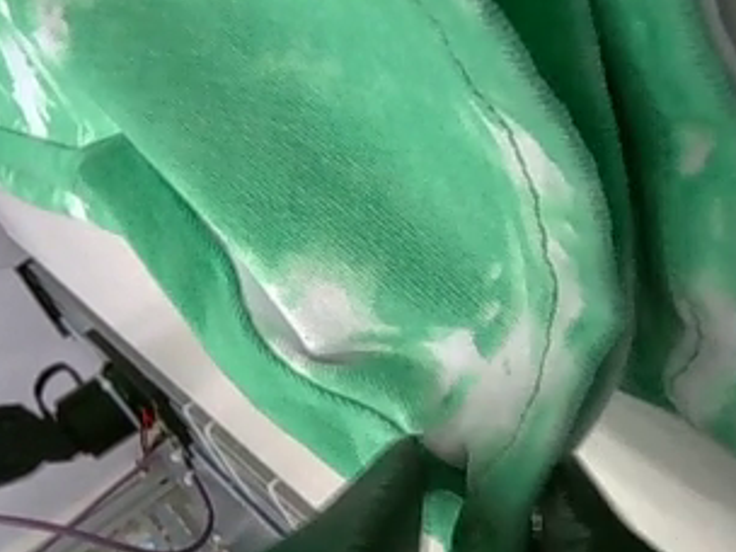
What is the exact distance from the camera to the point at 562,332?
0.118 meters

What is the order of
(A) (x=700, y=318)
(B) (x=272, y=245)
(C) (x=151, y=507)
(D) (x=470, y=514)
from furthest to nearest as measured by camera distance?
1. (C) (x=151, y=507)
2. (B) (x=272, y=245)
3. (D) (x=470, y=514)
4. (A) (x=700, y=318)

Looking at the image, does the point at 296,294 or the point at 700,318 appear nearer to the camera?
the point at 700,318

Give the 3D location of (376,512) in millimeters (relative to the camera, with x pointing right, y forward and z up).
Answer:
(1, 111, -28)

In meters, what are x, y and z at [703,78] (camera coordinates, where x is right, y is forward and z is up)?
(0.034, 0.095, 0.020)

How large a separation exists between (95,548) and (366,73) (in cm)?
117.2

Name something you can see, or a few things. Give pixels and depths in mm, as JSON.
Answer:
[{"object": "green hem", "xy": [306, 81], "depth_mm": 149}]

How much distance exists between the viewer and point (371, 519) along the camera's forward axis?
10.8cm

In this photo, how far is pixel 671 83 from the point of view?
9.9 cm

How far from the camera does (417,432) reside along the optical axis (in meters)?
0.150

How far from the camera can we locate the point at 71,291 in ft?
3.022

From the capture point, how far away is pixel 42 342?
3.770ft

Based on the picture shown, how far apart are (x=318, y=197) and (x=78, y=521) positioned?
1.108 m

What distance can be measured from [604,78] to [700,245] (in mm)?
22

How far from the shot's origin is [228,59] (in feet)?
0.537

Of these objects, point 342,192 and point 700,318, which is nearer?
point 700,318

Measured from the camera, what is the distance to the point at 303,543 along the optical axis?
0.101 meters

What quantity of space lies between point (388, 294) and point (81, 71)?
76mm
